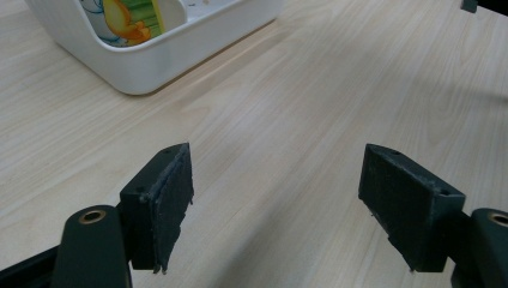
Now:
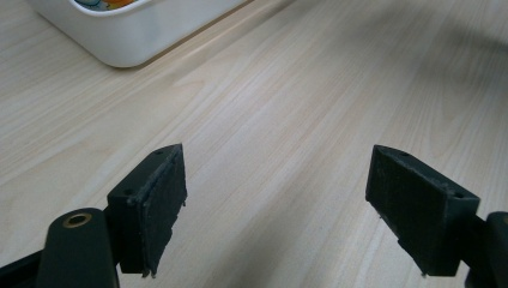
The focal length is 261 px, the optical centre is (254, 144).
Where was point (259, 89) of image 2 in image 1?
[260, 115]
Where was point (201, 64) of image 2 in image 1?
[207, 91]
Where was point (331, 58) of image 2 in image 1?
[325, 86]
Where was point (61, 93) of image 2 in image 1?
[78, 117]
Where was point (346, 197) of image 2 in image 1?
[342, 216]
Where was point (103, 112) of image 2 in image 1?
[117, 135]
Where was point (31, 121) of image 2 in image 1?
[51, 144]
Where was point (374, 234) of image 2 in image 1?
[368, 251]
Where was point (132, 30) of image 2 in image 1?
[147, 62]
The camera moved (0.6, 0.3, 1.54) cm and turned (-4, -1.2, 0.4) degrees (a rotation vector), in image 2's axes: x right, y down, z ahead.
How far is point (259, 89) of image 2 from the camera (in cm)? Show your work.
Same point in image 1: (260, 115)
Lens distortion: small
Corrected for the turn = (260, 115) rotated by (4, 1.2, -0.4) degrees = (265, 96)
Parallax in y = 96 - 89 = 7 px, too small to triangulate
Estimated depth ~ 20.0 cm
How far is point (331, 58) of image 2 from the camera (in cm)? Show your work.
Same point in image 1: (325, 86)
Lens distortion: small
Corrected for the turn = (325, 86) rotated by (4, 1.2, -0.4) degrees = (332, 66)
Parallax in y = 66 - 58 = 8 px, too small to triangulate
Estimated depth ~ 22.8 cm
